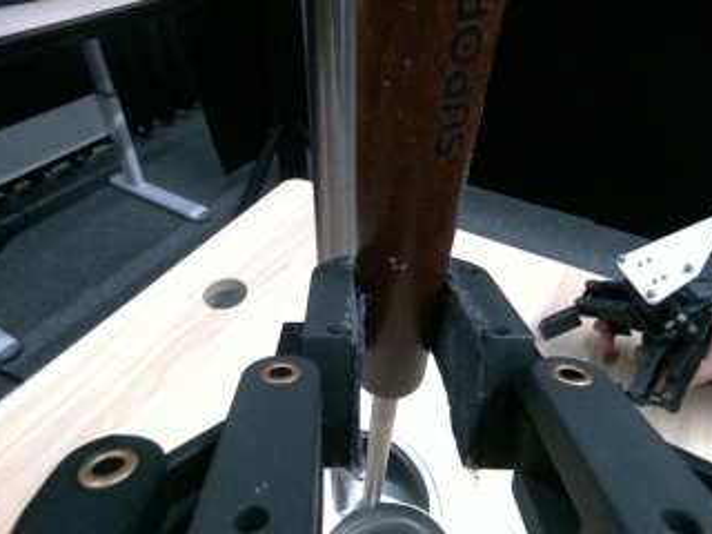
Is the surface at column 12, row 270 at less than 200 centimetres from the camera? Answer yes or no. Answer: yes
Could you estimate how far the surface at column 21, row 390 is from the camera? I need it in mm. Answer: ~452 millimetres
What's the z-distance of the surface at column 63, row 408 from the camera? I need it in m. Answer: ~0.439 metres
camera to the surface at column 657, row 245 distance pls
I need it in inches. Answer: ~15.2 inches
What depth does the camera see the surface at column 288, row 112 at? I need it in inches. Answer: ~56.7 inches
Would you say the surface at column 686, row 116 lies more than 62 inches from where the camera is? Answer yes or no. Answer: no
